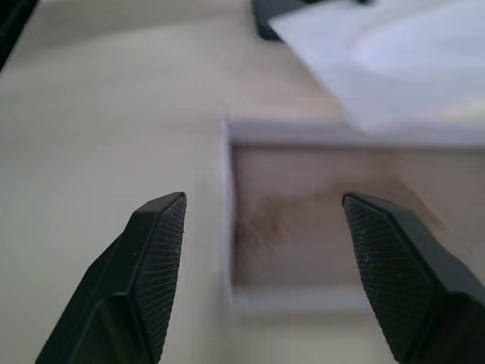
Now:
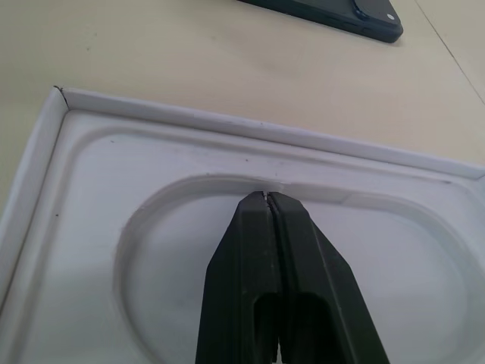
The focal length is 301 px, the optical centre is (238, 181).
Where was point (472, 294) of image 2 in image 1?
out of view
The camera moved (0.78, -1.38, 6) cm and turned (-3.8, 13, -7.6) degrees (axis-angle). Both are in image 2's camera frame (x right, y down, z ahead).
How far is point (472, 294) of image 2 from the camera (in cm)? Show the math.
Match in image 1: out of view, so can't triangulate
Estimated depth ≈ 10.9 cm
